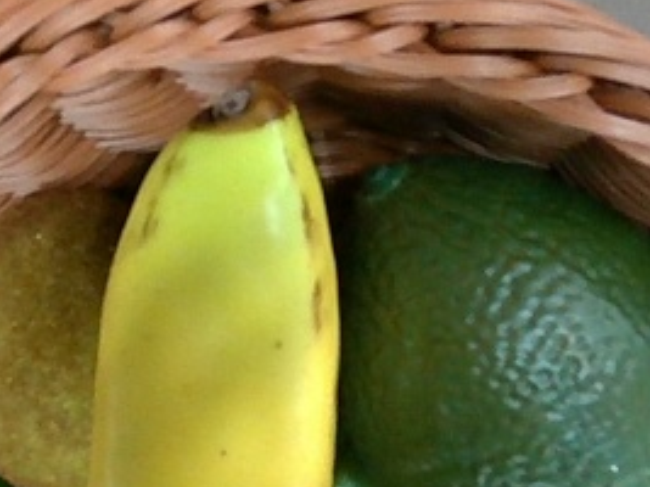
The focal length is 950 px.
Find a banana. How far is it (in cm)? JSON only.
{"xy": [220, 332], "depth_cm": 12.8}
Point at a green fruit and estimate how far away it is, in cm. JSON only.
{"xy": [544, 388], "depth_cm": 13.7}
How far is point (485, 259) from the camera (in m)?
0.138
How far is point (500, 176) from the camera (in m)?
0.145
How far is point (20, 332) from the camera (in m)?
0.157
